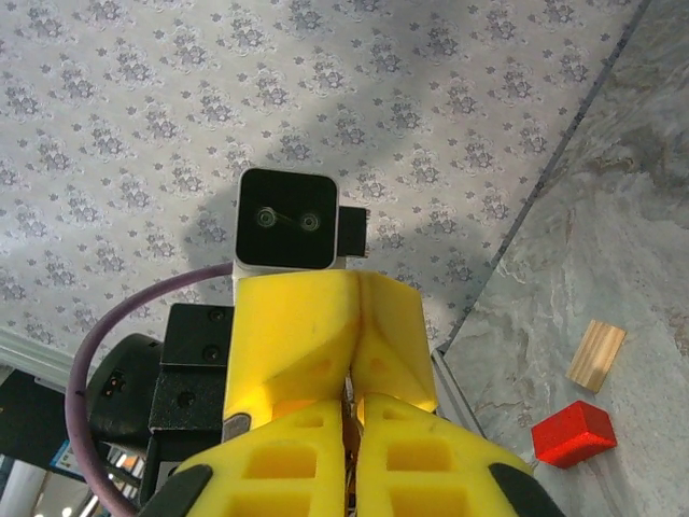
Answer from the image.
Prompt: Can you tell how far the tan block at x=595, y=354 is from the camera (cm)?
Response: 36.8 centimetres

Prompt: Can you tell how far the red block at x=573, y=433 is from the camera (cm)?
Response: 33.5 centimetres

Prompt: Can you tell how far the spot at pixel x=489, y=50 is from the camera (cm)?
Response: 61.5 centimetres

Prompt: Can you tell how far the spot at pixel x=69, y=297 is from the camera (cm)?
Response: 68.2 centimetres

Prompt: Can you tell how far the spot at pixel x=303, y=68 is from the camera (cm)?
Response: 61.3 centimetres

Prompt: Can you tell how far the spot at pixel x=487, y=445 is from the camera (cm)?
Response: 6.9 centimetres

